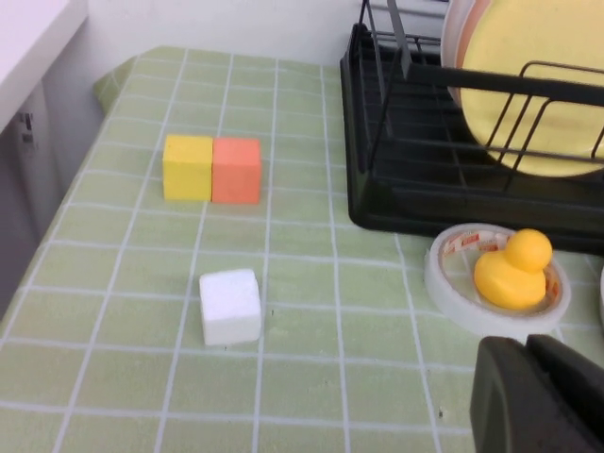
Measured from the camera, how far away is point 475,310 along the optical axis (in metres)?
0.377

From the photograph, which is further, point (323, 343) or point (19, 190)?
point (19, 190)

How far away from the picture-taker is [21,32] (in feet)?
1.852

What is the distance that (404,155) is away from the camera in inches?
20.29

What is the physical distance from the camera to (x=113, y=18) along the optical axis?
68.1 centimetres

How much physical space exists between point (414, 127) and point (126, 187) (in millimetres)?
275

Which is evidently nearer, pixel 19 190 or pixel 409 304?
pixel 409 304

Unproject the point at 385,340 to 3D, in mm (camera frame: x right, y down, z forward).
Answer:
(57, 69, 374)

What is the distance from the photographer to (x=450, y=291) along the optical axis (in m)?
0.388

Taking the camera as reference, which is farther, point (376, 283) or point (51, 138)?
point (51, 138)

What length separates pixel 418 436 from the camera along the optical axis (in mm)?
323

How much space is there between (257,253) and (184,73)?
304 mm

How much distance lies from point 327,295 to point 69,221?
0.201m

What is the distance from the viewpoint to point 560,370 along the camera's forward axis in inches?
3.75

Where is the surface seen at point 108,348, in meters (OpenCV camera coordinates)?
(-0.115, 0.069, 0.346)

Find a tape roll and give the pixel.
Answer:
(459,300)

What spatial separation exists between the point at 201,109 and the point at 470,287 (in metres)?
0.323

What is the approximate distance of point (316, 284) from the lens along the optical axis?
406mm
